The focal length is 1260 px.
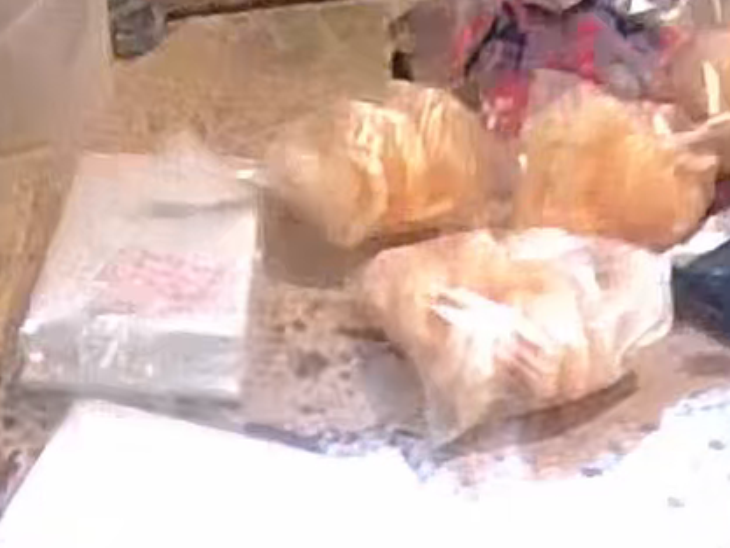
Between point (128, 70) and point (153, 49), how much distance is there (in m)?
0.023

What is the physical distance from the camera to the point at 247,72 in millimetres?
663

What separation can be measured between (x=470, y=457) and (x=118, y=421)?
0.427 ft

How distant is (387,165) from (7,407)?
0.175 metres

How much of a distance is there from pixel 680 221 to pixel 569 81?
75mm

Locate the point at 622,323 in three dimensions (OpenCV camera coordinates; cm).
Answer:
(9.7, 1.8, 47.0)

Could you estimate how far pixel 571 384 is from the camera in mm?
464

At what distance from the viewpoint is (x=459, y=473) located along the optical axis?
1.521ft

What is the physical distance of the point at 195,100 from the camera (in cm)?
63.8

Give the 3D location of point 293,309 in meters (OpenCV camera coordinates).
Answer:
(-0.029, 0.015, 0.527)

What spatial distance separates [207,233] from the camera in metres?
0.513

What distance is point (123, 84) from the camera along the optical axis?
64.8 centimetres

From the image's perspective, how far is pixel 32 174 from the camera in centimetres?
58.0

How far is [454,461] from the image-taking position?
46.7cm

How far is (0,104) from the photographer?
53.9 centimetres

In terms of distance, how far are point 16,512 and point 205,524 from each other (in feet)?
0.213

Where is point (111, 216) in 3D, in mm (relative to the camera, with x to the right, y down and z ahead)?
(-99, -22, 509)
